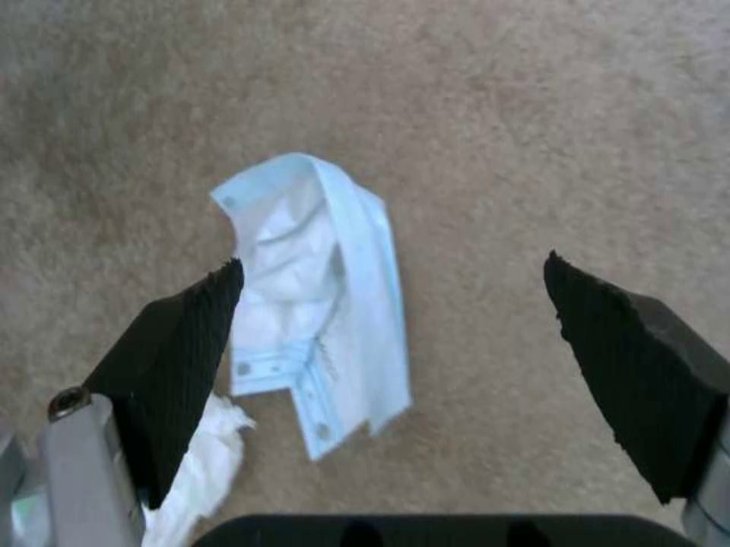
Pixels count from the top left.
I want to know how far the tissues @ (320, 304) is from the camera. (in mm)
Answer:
Approx. 192 millimetres.
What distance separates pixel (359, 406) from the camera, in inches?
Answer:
Approx. 7.3 inches.
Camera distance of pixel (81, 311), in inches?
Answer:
Approx. 8.8 inches.
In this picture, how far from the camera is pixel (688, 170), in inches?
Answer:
Approx. 7.2 inches.
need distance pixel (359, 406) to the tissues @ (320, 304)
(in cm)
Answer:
Approx. 4.3 centimetres.
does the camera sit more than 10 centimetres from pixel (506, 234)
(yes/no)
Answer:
Yes.
